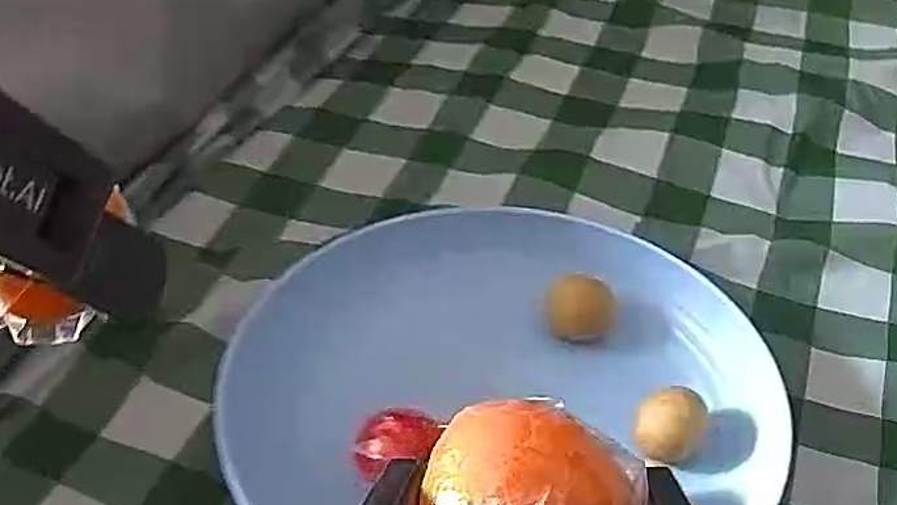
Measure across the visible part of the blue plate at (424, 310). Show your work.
True size: about 20.0 cm
Opposite edges: (221, 365), (778, 369)
Size in the image = sqrt((778 - 221)^2 + (369 - 365)^2) = 557 px
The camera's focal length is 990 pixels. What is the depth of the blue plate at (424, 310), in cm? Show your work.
Distance from the camera = focal length * true size / size in the image = 990 * 20.0 / 557 = 35.5 cm
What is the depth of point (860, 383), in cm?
38.5
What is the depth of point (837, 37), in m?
0.575
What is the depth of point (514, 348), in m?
0.379
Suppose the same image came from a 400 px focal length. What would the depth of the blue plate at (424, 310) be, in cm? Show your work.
Distance from the camera = focal length * true size / size in the image = 400 * 20.0 / 557 = 14.4 cm
